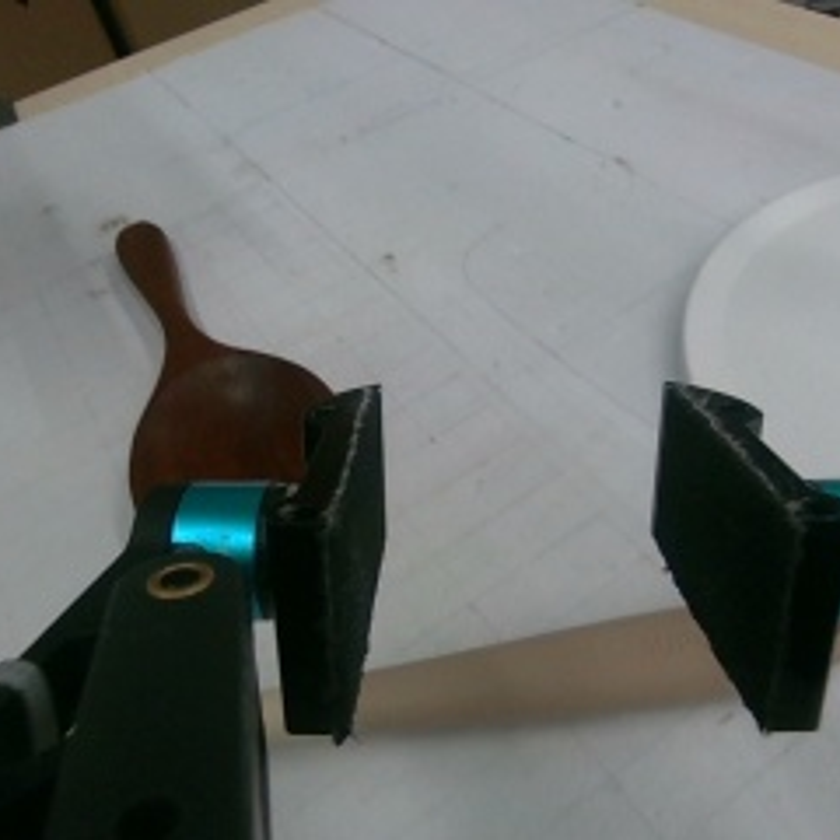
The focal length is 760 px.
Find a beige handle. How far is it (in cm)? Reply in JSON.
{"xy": [631, 663], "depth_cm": 18.1}
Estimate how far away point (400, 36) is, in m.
0.487
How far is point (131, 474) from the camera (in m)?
0.251
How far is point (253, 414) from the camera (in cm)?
26.5
